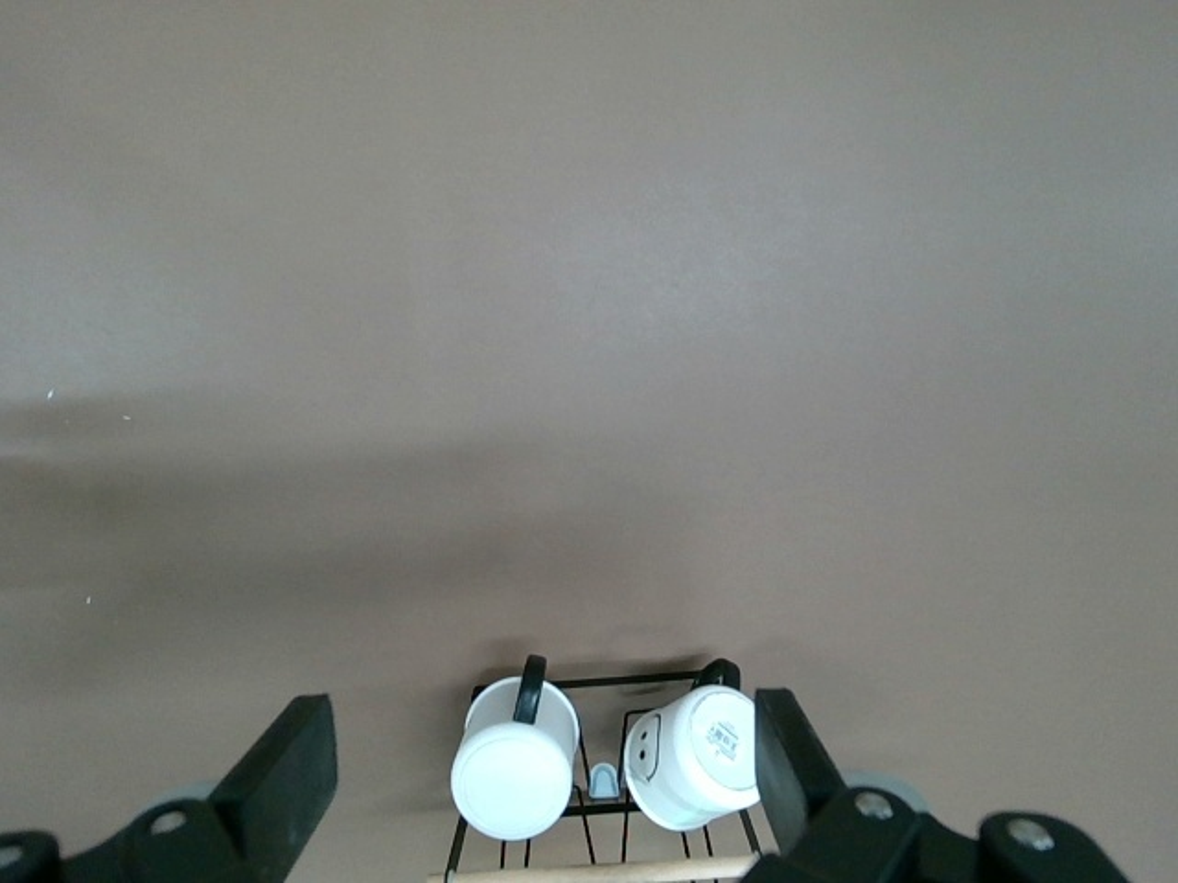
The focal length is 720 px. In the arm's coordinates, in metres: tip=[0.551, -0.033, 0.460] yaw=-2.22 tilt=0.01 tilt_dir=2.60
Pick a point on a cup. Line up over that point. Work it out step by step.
Cup: at (512, 762)
Spot straight below the gripper: (575, 448)
Error right in the image ≈ -0.047 m
Error up in the image ≈ -0.210 m
Image right, in the arm's axes = (cos(yaw), sin(yaw)) = (cos(-2.22), sin(-2.22)) = (-0.605, -0.797)
Image up, in the arm's axes = (-sin(yaw), cos(yaw)) = (0.797, -0.605)
Move = error right × image right + error up × image up = -0.047 × (-0.605, -0.797) + (-0.210) × (0.797, -0.605) = (-0.139, 0.165) m
Goal = tip + move = (0.551, -0.033) + (-0.139, 0.165) = (0.412, 0.132) m
Distance to move = √((-0.139)² + 0.165²) = 0.216 m
Lined up before moving (within 0.02 m)? 0.216 ≥ 0.02, so no
